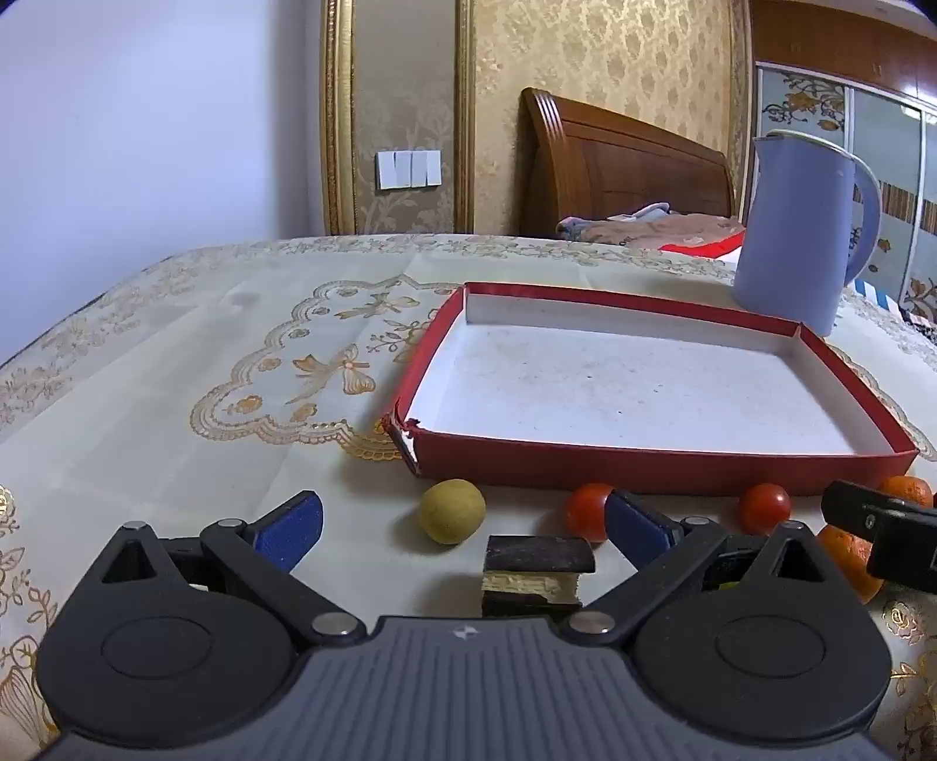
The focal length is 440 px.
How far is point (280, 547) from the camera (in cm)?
10.5
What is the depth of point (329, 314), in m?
0.389
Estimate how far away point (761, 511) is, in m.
0.163
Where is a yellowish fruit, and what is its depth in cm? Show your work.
Pixel: (450, 506)
Endpoints: (427, 533), (476, 487)
Size in pixels = sqrt((476 - 427)**2 + (533 - 487)**2) = 67 px
Real size ~ 2.7 cm
Depth = focal length * real size / size in pixels = 440 * 2.7 / 67 = 17.7 cm
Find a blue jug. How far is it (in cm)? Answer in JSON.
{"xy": [795, 268], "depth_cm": 37.9}
